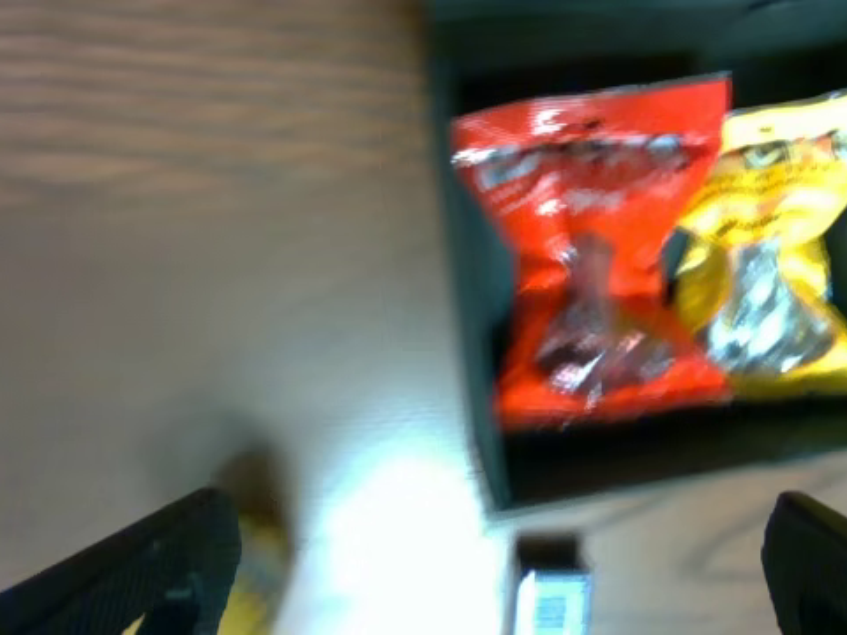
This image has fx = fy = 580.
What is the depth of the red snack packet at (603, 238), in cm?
24.4
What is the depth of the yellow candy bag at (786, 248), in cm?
26.3
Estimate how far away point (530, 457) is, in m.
0.26
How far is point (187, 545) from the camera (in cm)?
8.4
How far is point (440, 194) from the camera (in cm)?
27.7
